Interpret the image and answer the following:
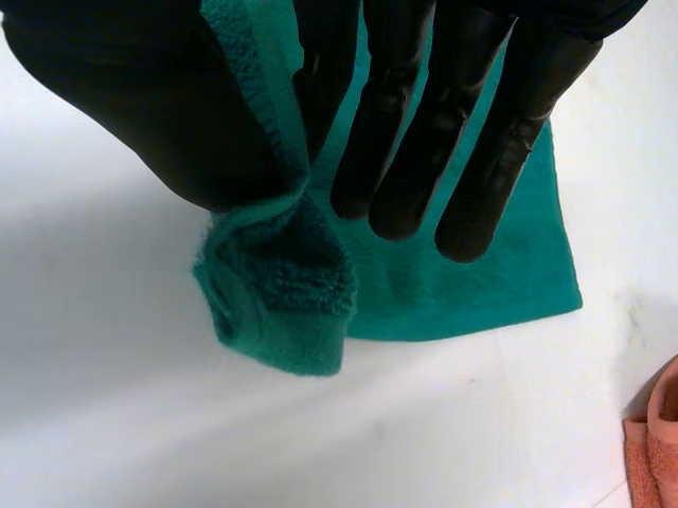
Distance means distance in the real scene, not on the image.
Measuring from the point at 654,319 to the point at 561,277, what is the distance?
0.12 meters

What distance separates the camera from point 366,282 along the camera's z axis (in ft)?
0.81

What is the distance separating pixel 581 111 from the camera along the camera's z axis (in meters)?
0.36

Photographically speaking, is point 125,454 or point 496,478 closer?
point 125,454

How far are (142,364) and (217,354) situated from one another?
3.5 centimetres

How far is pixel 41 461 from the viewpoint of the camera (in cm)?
17.6

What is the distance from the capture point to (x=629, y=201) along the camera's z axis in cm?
37.3

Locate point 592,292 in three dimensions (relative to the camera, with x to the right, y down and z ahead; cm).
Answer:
(20.7, 3.4, 33.3)

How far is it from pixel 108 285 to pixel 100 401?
53 mm

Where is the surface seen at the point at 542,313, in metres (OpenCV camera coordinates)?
(0.152, 0.047, 0.305)

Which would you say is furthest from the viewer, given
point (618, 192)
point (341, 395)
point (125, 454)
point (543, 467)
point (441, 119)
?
point (618, 192)

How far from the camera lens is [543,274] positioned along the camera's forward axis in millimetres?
311

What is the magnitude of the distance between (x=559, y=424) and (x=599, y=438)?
4.3 centimetres

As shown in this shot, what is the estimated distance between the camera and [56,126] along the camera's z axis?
0.19 meters

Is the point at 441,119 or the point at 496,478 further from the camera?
the point at 496,478

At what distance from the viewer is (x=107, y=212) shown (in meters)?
0.20

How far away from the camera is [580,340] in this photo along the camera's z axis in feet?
1.04

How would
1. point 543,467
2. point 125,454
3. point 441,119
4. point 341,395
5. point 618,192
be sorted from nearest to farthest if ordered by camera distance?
point 441,119
point 125,454
point 341,395
point 543,467
point 618,192

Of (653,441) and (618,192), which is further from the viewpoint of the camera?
(618,192)

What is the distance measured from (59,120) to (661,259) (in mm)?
475

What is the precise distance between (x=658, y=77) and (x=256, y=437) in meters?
0.52

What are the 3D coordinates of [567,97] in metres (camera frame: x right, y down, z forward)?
(0.199, -0.131, 0.355)

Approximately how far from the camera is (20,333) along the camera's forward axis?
17.9 cm
